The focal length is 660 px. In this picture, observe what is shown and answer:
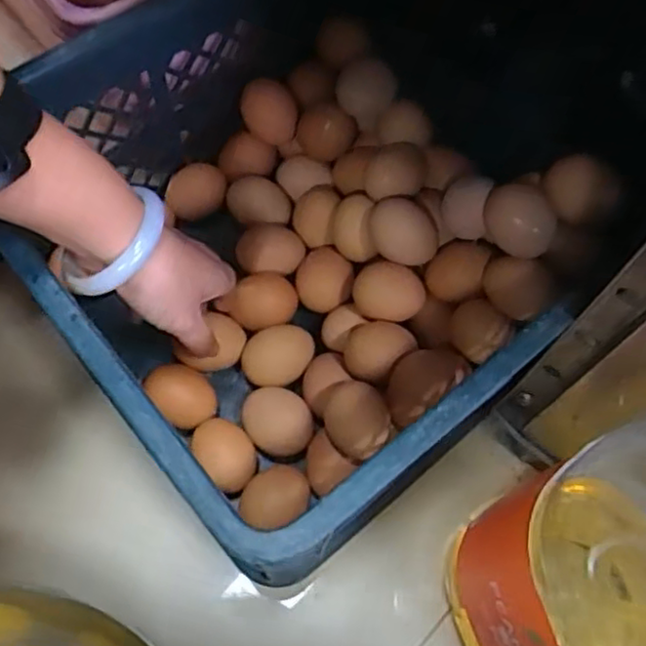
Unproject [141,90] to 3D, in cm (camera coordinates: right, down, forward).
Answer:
(-12.9, -16.6, 47.4)

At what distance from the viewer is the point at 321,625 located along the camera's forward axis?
0.443 metres

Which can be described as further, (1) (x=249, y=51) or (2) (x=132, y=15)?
(1) (x=249, y=51)

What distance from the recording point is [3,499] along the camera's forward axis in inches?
18.48

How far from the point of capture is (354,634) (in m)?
0.442

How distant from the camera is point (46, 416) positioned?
1.624ft

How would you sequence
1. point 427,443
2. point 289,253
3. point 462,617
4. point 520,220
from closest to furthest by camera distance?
point 427,443, point 520,220, point 462,617, point 289,253

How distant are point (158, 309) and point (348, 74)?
23.9 cm

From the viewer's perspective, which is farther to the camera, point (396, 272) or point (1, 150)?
point (396, 272)

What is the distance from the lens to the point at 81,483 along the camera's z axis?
473mm

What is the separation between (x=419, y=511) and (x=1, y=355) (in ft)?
1.101

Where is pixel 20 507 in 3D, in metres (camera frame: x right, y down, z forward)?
(-0.212, 0.130, 0.466)

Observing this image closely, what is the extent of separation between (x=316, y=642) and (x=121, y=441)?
196mm

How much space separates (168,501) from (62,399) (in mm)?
115

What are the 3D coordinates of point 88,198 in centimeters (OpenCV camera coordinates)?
(-11.0, -5.9, 31.2)

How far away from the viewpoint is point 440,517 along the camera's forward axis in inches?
18.81

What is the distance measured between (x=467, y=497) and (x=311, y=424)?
133 millimetres

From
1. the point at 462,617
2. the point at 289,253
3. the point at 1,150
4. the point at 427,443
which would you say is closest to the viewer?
the point at 1,150

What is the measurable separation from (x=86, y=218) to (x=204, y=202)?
0.748 ft

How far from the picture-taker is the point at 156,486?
471 millimetres

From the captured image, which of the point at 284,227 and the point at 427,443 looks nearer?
the point at 427,443

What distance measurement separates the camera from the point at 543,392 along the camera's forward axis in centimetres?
44.3

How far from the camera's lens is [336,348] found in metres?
0.483
